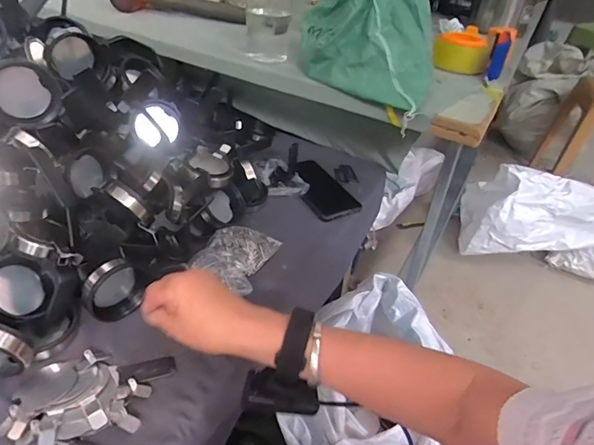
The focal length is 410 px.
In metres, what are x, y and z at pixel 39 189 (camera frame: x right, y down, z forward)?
(-0.274, -0.035, 0.452)

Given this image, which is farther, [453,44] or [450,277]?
[450,277]

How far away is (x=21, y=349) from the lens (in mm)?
390

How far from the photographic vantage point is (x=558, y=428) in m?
0.250

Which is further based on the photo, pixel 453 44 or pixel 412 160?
pixel 412 160

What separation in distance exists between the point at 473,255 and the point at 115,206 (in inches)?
43.26

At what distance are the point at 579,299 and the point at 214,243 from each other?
1266 mm

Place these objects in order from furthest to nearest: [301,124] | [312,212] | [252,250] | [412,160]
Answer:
[412,160] > [301,124] > [312,212] > [252,250]

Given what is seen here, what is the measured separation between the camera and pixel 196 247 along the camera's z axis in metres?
0.587

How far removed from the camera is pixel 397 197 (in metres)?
1.428

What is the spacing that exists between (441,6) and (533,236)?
0.688 metres

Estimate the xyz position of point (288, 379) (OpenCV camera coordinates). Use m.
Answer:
(-0.008, 0.142, 0.377)

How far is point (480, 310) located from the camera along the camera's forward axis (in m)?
1.197

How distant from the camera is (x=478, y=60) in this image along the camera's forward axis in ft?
2.222

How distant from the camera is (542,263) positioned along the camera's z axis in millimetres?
1328

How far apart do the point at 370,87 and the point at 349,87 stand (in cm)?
2.9

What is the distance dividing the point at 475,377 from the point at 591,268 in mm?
1203

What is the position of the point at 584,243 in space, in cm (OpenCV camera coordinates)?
(85.9, 6.2, 121.1)

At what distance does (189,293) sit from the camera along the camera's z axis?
0.378 meters

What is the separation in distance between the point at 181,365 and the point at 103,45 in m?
0.420

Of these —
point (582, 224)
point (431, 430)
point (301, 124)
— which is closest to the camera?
point (431, 430)

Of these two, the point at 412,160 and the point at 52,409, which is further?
the point at 412,160

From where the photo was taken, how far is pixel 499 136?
72.66 inches
